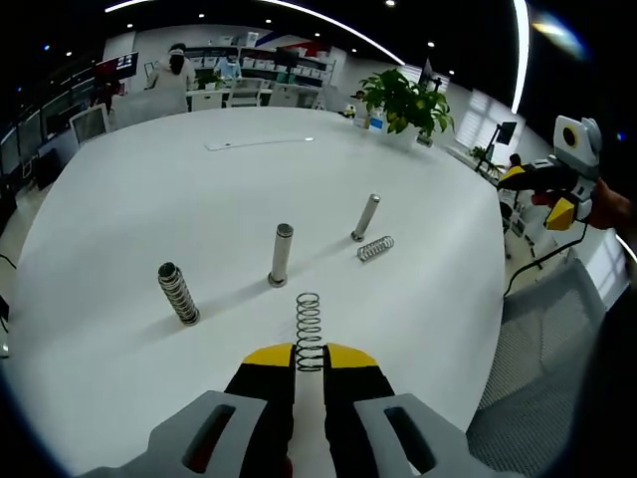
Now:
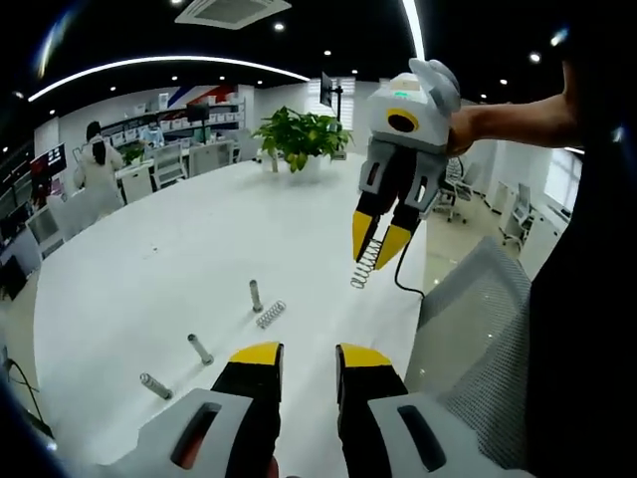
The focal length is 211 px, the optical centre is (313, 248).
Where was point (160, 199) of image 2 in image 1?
[235, 114]
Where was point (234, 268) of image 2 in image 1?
[327, 188]
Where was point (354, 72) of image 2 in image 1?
[451, 72]
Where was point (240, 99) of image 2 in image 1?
[330, 59]
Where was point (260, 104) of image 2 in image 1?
[348, 71]
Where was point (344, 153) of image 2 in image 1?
[431, 141]
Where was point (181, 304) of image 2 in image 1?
[252, 202]
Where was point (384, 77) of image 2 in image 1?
[478, 88]
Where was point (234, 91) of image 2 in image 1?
[326, 50]
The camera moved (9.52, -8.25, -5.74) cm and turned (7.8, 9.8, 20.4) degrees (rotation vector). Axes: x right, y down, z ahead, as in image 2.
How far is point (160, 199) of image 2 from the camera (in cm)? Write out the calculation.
In image 1: (235, 114)
Lens distortion: too large to triangulate
Depth ≈ 74.1 cm
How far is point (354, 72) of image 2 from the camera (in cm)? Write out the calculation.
In image 1: (451, 72)
Lens distortion: too large to triangulate
Depth ≈ 418.9 cm
